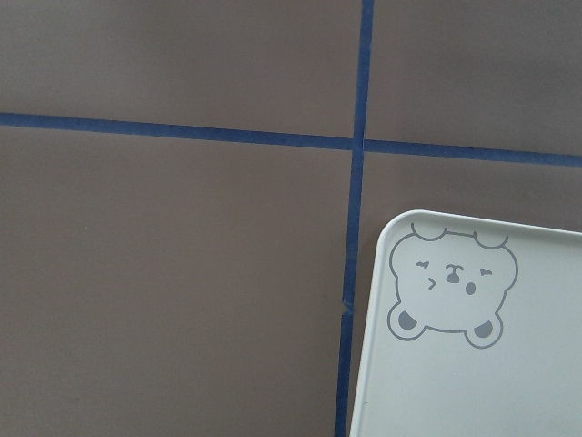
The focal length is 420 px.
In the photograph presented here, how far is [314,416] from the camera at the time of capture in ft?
1.163

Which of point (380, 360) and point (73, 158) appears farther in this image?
point (380, 360)

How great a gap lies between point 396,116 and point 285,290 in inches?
6.76

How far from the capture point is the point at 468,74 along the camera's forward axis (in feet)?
1.168

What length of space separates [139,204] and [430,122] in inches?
9.78

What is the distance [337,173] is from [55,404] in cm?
29.5

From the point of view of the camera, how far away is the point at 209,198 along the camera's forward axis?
1.123 ft

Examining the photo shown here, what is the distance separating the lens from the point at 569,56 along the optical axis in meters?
0.362

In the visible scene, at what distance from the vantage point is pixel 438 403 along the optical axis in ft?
1.179

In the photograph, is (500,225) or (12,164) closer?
(12,164)

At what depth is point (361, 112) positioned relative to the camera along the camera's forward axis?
0.350 m

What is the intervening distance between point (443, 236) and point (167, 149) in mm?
238

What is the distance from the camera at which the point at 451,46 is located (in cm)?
35.4

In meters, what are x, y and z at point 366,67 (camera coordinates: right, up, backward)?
(0.062, 0.126, -0.349)

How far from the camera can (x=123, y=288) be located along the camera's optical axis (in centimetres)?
33.9

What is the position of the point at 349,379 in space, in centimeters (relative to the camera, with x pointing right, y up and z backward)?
(4.9, -13.3, -35.6)

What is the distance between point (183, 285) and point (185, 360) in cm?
6.2

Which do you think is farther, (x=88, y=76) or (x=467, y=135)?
(x=467, y=135)

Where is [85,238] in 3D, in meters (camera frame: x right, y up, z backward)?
(-0.163, -0.014, -0.335)

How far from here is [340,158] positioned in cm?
35.0

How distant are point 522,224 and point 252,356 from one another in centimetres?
25.2
